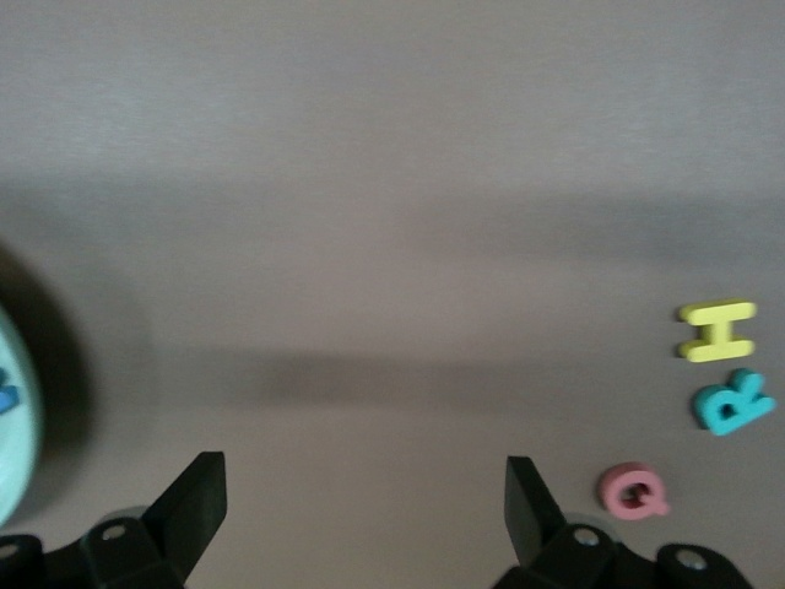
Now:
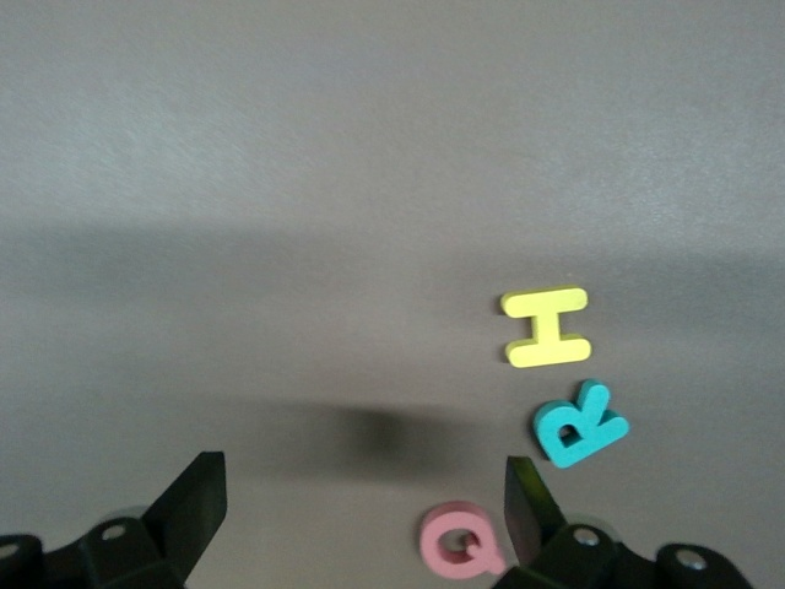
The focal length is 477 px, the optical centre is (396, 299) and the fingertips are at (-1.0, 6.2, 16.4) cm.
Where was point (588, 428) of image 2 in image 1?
[742, 406]
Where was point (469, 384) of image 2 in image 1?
[648, 375]
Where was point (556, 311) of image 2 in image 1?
[729, 319]
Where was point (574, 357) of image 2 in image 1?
[740, 353]
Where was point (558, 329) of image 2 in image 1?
[730, 333]
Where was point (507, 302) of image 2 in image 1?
[690, 314]
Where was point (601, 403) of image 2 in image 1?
[755, 386]
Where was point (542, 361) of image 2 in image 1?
[714, 357]
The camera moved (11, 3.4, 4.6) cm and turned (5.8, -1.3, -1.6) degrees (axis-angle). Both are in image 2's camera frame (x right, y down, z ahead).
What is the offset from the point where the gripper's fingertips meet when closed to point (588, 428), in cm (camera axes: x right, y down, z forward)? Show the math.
Same point in image 1: (742, 406)
Lens distortion: small
Without the rotation = (742, 406) rotated by (-5.8, 1.3, 1.6) degrees = (766, 471)
Parallax in x = 766 − 588 = 178 px
Pixels from centre = 766 − 396 = 370 px
Depth = (focal length × move right − pixels from centre × move ahead) ÷ parallax = (477 × 11 − 370 × 4.6) ÷ 178 = (5247 − 1702) ÷ 178 = 3545 ÷ 178 = 19.9 cm
Right of the camera = (x − centre x) × depth ÷ focal length = (588 − 396) × 19.9 ÷ 477 = 8.0 cm
Down from the camera = (y − centre y) × depth ÷ focal length = (428 − 299) × 19.9 ÷ 477 = 5.4 cm
Offset = (right, down, depth) − fingertips = (8.0, 5.4, 19.9) − (-1.0, 6.2, 16.4) = (9.0, -0.8, 3.5) cm
Between the fingers? no
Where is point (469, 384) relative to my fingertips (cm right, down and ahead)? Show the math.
Same point in image 1: (648, 375)
Lens distortion: small
Without the rotation = (648, 375) rotated by (-5.8, 1.3, 1.6) degrees = (665, 434)
Parallax in x = 665 − 469 = 196 px
Pixels from centre = 665 − 396 = 269 px
Depth = (focal length × move right − pixels from centre × move ahead) ÷ parallax = (477 × 11 − 269 × 4.6) ÷ 196 = (5247 − 1237.4) ÷ 196 = 4009.6 ÷ 196 = 20.5 cm
Right of the camera = (x − centre x) × depth ÷ focal length = (469 − 396) × 20.5 ÷ 477 = 3.1 cm
Down from the camera = (y − centre y) × depth ÷ focal length = (384 − 299) × 20.5 ÷ 477 = 3.7 cm
Offset = (right, down, depth) − fingertips = (3.1, 3.7, 20.5) − (-1.0, 6.2, 16.4) = (4.1, -2.5, 4.1) cm
Between the fingers? no
